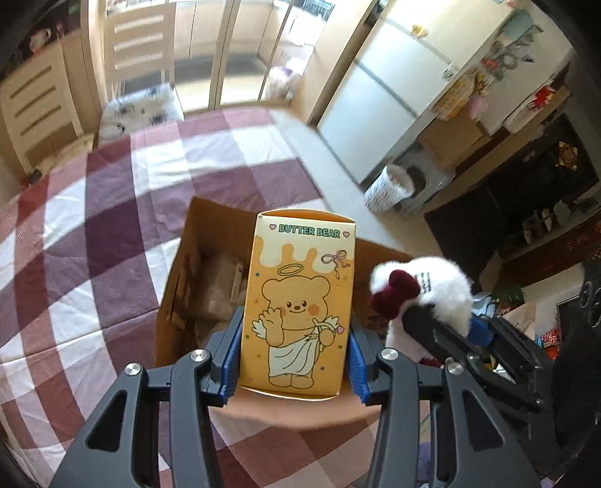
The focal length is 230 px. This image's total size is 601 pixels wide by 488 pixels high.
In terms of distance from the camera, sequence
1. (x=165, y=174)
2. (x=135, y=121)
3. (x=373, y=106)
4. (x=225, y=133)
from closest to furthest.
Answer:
(x=165, y=174)
(x=225, y=133)
(x=135, y=121)
(x=373, y=106)

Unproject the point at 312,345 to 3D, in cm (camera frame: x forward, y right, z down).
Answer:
(8.9, 0.7, 3.9)

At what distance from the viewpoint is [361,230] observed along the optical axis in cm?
139.1

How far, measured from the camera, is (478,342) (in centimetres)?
10.6

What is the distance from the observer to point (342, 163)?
1.55 metres

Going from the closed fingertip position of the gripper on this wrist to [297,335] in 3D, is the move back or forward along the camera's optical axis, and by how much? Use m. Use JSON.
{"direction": "back", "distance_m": 0.040}

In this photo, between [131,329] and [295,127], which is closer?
[131,329]

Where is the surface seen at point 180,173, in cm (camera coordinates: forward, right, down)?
(35.0, -19.7, -13.5)

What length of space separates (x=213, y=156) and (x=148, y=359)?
0.35 m

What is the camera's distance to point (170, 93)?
31.04 inches

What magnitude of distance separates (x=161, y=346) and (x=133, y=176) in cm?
33.0

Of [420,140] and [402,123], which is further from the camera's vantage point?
[420,140]

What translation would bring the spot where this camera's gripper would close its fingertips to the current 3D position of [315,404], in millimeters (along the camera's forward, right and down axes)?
(34, 18, 95)

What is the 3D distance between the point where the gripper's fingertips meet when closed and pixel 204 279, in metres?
0.16

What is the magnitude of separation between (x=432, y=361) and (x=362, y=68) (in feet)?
4.94

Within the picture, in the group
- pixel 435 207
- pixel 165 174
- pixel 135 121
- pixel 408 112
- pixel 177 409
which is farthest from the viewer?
pixel 435 207

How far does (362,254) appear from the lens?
22.7 centimetres

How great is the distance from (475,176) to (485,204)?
652mm

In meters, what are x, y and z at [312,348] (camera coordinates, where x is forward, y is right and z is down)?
(0.089, 0.007, 0.040)

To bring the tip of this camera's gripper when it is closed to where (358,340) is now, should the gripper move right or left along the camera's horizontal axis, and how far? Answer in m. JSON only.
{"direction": "right", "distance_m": 0.026}

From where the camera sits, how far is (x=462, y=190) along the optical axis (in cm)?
212.7

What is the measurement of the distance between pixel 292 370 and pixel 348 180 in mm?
1569

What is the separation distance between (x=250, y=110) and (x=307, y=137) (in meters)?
1.23

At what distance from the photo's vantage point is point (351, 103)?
4.038 feet

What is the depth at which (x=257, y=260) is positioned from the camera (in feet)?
0.32

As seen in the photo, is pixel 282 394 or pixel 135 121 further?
pixel 135 121

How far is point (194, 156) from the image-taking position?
371 millimetres
